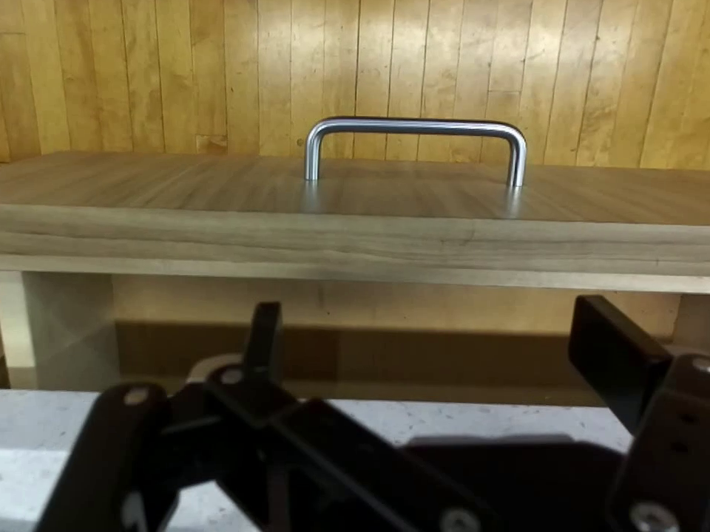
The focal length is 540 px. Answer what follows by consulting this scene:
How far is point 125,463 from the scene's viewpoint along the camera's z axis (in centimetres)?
8.8

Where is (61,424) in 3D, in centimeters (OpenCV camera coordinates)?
(-10.1, 5.5, 18.2)

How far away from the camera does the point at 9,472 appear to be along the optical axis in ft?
0.57

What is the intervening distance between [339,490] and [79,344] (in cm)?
24.0

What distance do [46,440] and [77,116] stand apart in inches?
35.38

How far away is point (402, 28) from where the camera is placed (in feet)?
2.94

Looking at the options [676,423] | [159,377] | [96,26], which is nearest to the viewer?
[676,423]

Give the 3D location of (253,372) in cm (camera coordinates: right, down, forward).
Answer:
(-2.2, 2.3, 11.7)

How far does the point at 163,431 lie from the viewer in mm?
104

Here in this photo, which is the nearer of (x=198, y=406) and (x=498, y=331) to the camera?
(x=198, y=406)

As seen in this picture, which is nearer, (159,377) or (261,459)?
(261,459)

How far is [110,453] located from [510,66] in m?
0.95

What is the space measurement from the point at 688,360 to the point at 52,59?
1.04 meters

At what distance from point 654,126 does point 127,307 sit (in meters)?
0.95

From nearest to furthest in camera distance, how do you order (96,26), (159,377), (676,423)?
(676,423), (159,377), (96,26)

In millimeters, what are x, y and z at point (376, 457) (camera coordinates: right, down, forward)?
(3, 30, 85)

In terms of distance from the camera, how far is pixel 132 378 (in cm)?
32.2

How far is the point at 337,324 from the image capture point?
0.32 meters

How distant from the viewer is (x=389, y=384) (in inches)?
13.19

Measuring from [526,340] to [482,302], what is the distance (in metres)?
0.04

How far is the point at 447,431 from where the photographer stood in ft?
0.65

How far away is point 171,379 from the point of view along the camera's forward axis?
12.77 inches

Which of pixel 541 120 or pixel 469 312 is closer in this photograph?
pixel 469 312
